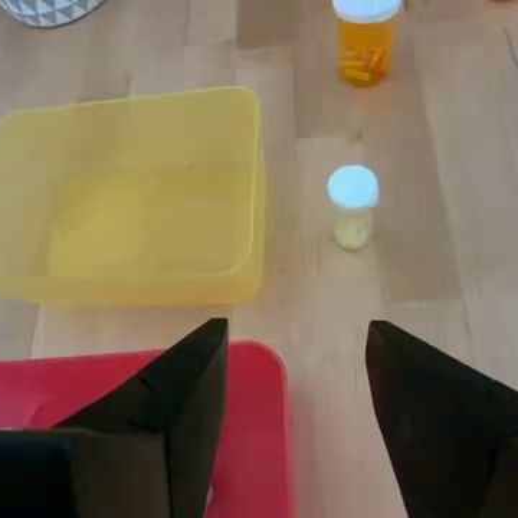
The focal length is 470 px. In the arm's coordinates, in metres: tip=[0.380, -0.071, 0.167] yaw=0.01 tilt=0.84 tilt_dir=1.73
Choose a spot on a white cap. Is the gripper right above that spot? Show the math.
White cap: pixel (351, 205)
Spot straight below the gripper: (328, 437)
Error right in the image ~ 0.023 m
Error up in the image ~ 0.109 m
Image right, in the arm's axes = (cos(yaw), sin(yaw)) = (cos(0.01), sin(0.01)) = (1.000, 0.010)
Image up, in the arm's axes = (-sin(yaw), cos(yaw)) = (-0.010, 1.000)
Move = error right * image right + error up * image up = 0.023 * (1.000, 0.010) + 0.109 * (-0.010, 1.000) = (0.022, 0.109) m
Goal = tip + move = (0.380, -0.071) + (0.022, 0.109) = (0.402, 0.038) m
Length of the move = sqrt(0.022**2 + 0.109**2) = 0.111 m
Lined up (within 0.02 m)? 0.111 >= 0.02, so no
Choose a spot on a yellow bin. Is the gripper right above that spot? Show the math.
Yellow bin: pixel (117, 202)
Spot straight below the gripper: (328, 437)
Error right in the image ~ -0.144 m
Error up in the image ~ 0.168 m
Image right, in the arm's axes = (cos(yaw), sin(yaw)) = (cos(0.01), sin(0.01)) = (1.000, 0.010)
Image up, in the arm's axes = (-sin(yaw), cos(yaw)) = (-0.010, 1.000)
Move = error right * image right + error up * image up = -0.144 * (1.000, 0.010) + 0.168 * (-0.010, 1.000) = (-0.146, 0.167) m
Goal = tip + move = (0.380, -0.071) + (-0.146, 0.167) = (0.234, 0.096) m
Length of the move = sqrt((-0.146)**2 + 0.167**2) = 0.222 m
Lined up (within 0.02 m)? 0.222 >= 0.02, so no
